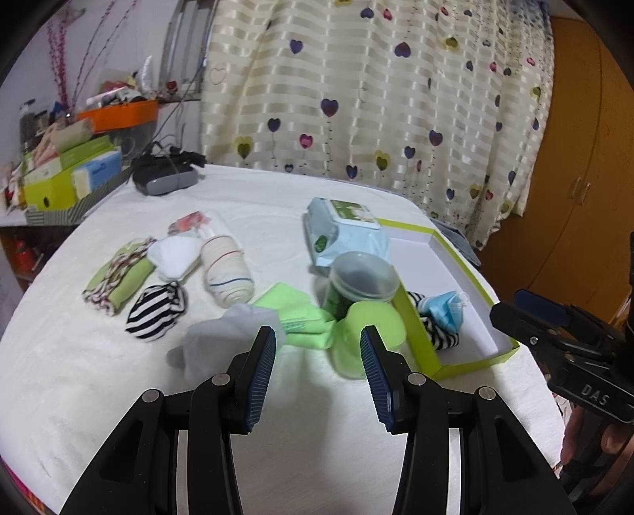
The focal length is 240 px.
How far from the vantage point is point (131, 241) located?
244mm

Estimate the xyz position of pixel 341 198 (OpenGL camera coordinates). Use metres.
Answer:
(0.057, 0.160, -0.535)

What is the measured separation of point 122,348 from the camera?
167mm

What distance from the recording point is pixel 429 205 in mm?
949

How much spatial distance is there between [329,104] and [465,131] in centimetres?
53.6

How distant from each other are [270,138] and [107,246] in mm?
565

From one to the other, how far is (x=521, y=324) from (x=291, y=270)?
0.256 m

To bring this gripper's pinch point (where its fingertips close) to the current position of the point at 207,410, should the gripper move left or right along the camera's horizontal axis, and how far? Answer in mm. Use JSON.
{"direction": "left", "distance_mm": 32}

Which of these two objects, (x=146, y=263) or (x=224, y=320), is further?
(x=146, y=263)

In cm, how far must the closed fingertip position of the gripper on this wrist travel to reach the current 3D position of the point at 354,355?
6.8

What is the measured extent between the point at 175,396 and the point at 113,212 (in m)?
0.448

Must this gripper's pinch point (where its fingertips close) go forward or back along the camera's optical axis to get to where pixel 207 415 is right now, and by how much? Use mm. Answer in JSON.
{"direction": "back", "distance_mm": 73}

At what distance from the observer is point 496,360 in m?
0.217

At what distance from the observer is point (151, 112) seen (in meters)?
0.540

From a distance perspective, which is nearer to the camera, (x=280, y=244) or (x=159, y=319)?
(x=159, y=319)

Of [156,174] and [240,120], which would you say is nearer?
[156,174]

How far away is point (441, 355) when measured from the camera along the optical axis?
0.779 feet

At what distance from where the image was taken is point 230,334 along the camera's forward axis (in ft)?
0.553

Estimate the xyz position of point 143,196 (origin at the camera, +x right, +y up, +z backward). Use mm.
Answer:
(-355, 148, -392)

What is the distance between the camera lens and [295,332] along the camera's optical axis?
0.212 m

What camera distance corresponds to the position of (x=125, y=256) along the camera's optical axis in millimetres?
208

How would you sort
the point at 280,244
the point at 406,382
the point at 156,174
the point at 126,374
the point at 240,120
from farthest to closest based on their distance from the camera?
the point at 240,120, the point at 156,174, the point at 280,244, the point at 126,374, the point at 406,382

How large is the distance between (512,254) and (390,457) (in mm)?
1090

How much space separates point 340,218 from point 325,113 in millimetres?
591

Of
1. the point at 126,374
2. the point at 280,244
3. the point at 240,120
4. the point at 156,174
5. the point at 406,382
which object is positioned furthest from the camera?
the point at 240,120

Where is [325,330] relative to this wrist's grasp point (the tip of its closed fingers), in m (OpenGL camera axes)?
(0.008, -0.018, -0.078)

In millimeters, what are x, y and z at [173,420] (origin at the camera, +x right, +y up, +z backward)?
(-48, -51, -60)
